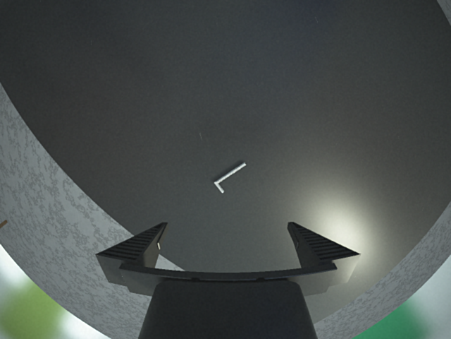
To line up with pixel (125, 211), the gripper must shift left.
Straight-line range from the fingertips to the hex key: 84 mm.
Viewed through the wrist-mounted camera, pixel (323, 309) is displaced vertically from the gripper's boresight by 329 mm down.
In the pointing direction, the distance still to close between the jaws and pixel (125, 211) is 89 mm.
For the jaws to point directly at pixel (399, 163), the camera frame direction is up.
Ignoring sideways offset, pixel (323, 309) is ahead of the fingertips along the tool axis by 93 mm.
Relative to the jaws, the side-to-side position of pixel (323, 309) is 230 mm right.
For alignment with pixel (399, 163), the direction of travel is right.
